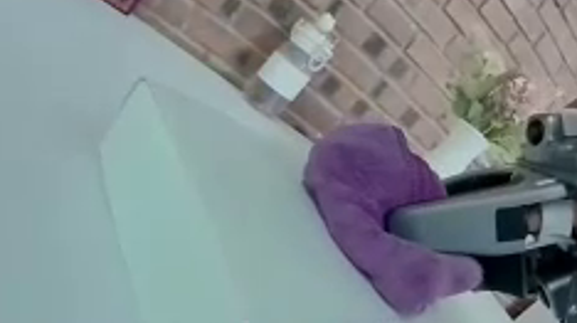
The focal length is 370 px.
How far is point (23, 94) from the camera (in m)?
0.226
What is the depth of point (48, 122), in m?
0.224
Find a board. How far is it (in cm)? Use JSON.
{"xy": [196, 245], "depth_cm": 13.9}
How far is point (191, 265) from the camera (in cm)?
13.7
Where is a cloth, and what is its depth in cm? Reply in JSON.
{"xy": [380, 208], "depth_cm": 21.5}
